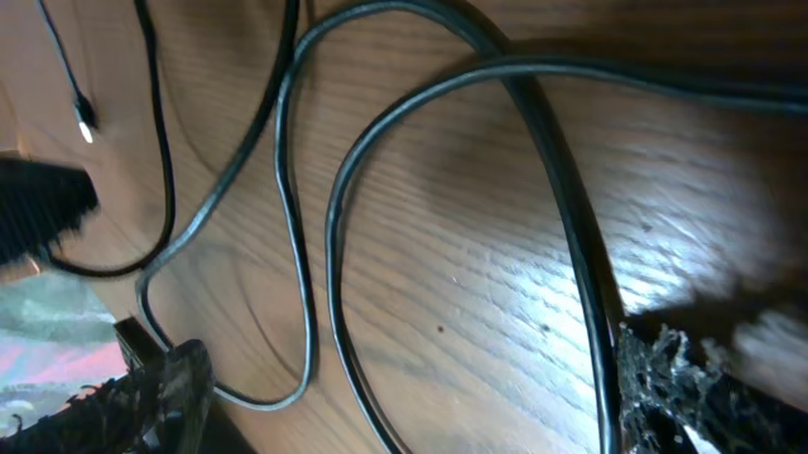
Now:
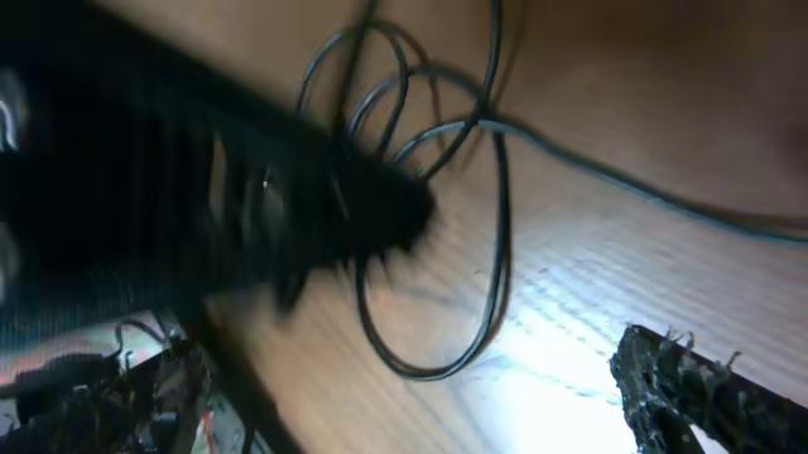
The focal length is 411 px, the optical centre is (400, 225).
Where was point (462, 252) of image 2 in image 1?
[414, 300]
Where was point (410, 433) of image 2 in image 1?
out of view
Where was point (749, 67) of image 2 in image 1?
out of view
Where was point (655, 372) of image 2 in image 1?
on the gripper
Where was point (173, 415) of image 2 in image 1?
on the gripper
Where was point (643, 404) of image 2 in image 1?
on the gripper
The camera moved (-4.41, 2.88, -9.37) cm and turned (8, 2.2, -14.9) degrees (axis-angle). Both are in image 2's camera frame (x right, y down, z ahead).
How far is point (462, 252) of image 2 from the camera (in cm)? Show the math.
Match in image 1: (414, 300)
Lens distortion: small
Corrected for the turn = (414, 300) rotated by (-8, -2.2, 14.9) degrees = (370, 360)
Parallax in y = 360 - 252 = 108 px
Pixels from centre = 360 - 225 = 135 px
Depth = (focal length * move down - pixels from centre * move ahead) / parallax = (411 * 2.88 - 135 * (-9.37)) / 108 = (1183.68 - (-1264.95)) / 108 = 2448.63 / 108 = 22.7 cm
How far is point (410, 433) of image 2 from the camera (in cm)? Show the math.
Match in image 1: out of view, so can't triangulate
Estimated depth ≈ 25.7 cm
